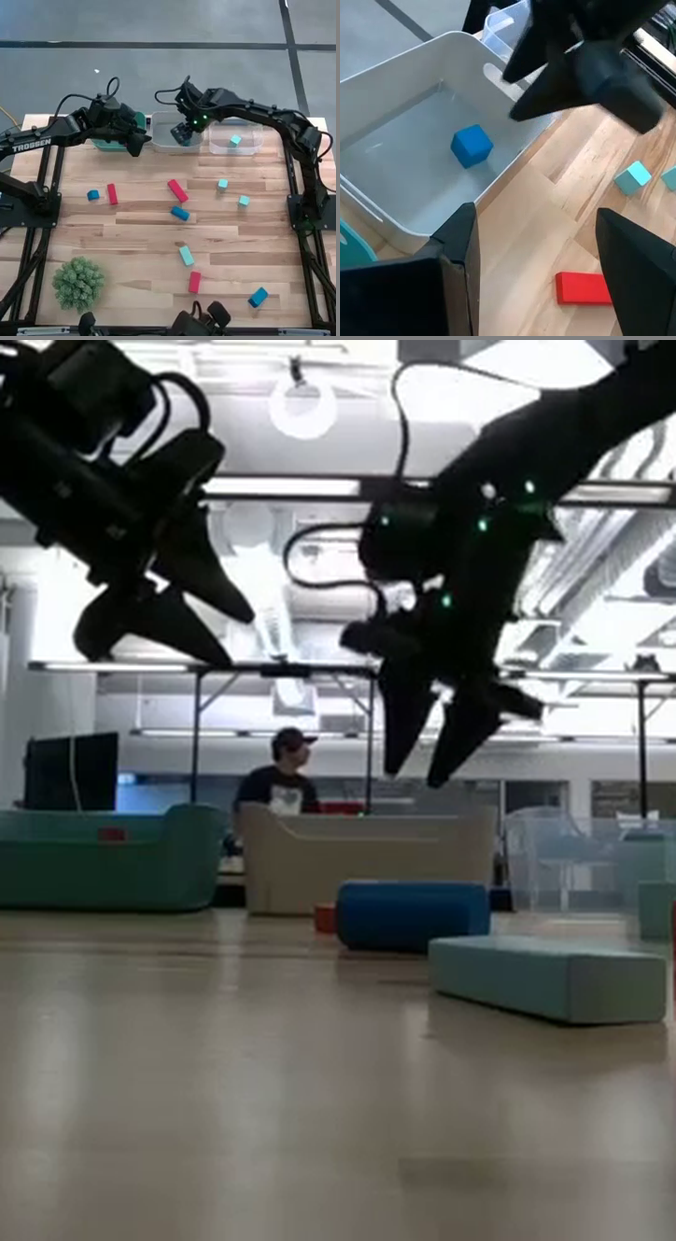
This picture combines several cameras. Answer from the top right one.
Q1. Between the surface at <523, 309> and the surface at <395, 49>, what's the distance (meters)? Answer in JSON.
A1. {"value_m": 1.534}

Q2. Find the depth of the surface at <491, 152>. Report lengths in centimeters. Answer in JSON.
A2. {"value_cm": 34.9}

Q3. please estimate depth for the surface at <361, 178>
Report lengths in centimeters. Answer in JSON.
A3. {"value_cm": 28.5}

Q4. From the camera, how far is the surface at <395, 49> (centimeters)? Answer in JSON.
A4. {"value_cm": 151.9}

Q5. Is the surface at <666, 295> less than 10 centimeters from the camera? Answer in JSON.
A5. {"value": true}

